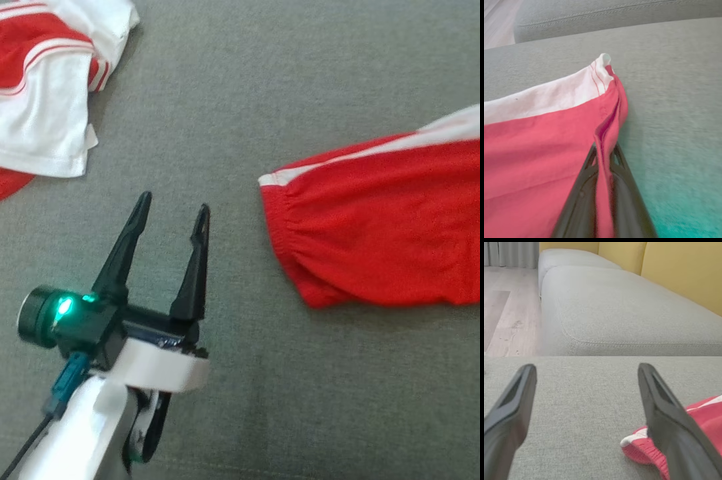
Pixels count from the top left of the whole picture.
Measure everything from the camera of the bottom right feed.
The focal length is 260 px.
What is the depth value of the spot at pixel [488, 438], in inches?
approximately 2.7 inches
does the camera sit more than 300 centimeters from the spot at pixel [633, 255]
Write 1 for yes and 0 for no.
0
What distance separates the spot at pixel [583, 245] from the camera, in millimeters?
approximately 2642 millimeters
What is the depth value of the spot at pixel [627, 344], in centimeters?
approximately 59.0 centimeters
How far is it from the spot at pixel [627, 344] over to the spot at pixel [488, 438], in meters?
approximately 0.532 meters
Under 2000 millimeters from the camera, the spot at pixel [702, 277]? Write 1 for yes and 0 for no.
1
